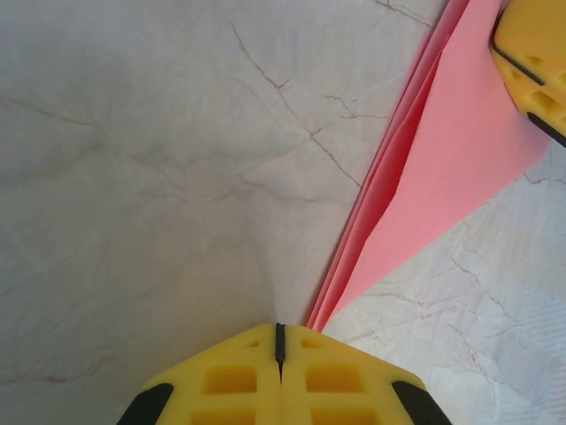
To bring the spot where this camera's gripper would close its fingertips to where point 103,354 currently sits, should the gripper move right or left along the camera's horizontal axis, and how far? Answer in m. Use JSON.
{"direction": "left", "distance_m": 0.038}

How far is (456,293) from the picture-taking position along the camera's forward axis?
5.83 inches

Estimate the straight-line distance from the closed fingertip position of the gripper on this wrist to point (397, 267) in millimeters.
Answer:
52

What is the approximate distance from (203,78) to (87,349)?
0.196 ft

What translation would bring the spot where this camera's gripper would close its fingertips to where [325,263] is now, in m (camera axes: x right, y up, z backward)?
(0.013, 0.021, -0.008)

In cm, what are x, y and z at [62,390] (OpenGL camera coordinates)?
(-4.4, -3.6, -7.0)

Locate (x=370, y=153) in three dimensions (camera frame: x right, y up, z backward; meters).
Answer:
(0.026, 0.017, -0.099)

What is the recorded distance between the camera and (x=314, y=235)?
0.313ft

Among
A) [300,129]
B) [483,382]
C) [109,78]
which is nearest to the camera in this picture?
[109,78]

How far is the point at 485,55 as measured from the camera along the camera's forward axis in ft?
0.38

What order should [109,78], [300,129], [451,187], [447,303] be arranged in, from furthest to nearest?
[447,303], [451,187], [300,129], [109,78]

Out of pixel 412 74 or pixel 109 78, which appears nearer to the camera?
pixel 109 78

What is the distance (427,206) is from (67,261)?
10.8 centimetres

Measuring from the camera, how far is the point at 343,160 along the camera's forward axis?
94mm

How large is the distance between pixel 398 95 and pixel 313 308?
0.07 m

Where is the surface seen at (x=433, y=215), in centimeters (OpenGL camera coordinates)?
(5.6, -0.1, -12.4)

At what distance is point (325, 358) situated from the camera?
0.07 metres

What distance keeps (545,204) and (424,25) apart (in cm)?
13.1

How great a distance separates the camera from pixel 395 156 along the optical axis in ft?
0.34

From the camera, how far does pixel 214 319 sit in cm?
8.5

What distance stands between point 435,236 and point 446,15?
0.238 ft

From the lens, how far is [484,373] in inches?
7.40

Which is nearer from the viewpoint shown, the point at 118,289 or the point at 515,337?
the point at 118,289

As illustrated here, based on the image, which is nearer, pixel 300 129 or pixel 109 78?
pixel 109 78

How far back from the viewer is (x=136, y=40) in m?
0.06

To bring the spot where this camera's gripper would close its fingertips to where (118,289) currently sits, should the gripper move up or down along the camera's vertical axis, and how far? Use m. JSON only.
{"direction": "up", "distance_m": 0.020}

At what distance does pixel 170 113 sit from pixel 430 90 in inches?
3.12
